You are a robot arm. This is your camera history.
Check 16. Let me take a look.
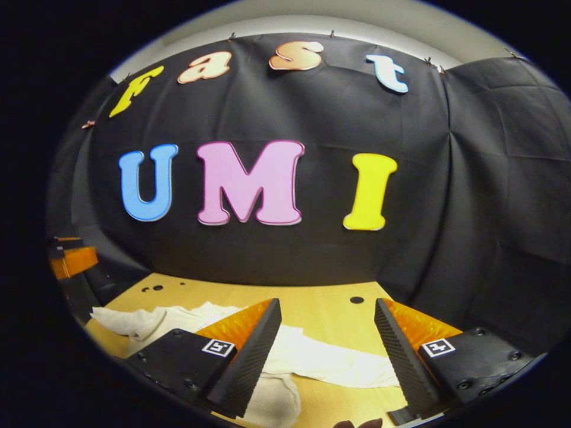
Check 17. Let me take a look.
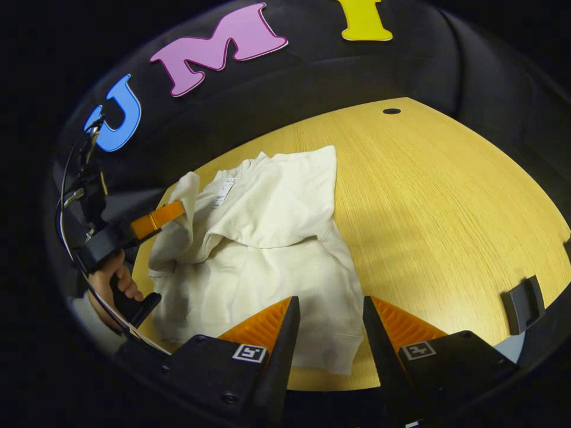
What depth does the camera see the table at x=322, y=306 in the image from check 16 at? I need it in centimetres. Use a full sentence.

The table at x=322, y=306 in the image from check 16 appears at a camera distance of 60.5 cm.

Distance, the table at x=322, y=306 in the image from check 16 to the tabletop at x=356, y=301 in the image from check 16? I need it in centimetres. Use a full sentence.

The estimated distance from the tabletop at x=356, y=301 in the image from check 16 to the table at x=322, y=306 in the image from check 16 is 13.3 cm.

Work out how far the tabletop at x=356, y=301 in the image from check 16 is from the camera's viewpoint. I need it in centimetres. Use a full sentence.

The tabletop at x=356, y=301 in the image from check 16 appears at a camera distance of 61.2 cm.

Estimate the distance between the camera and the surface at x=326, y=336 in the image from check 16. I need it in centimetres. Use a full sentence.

The distance between the lens and the surface at x=326, y=336 in the image from check 16 is 43.1 cm.

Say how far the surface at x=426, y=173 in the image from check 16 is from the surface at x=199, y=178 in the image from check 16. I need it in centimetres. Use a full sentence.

A straight line from the surface at x=426, y=173 in the image from check 16 to the surface at x=199, y=178 in the image from check 16 would be 91.0 cm long.

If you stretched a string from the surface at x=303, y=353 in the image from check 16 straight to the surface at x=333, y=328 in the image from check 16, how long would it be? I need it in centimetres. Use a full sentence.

distance from the surface at x=303, y=353 in the image from check 16 to the surface at x=333, y=328 in the image from check 16 is roughly 14.9 cm

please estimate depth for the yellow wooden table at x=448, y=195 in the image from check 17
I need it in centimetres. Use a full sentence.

From the lens, the yellow wooden table at x=448, y=195 in the image from check 17 is about 20.5 cm away.

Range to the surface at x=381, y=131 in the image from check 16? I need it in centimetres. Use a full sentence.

The surface at x=381, y=131 in the image from check 16 lies at roughly 61.2 cm from the camera.

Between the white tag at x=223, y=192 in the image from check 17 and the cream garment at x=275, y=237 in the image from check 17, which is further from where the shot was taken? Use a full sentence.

Between the cream garment at x=275, y=237 in the image from check 17 and the white tag at x=223, y=192 in the image from check 17, the one lying at greater depth is the white tag.

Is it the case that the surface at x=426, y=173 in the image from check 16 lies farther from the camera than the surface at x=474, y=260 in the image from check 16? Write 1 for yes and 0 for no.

1

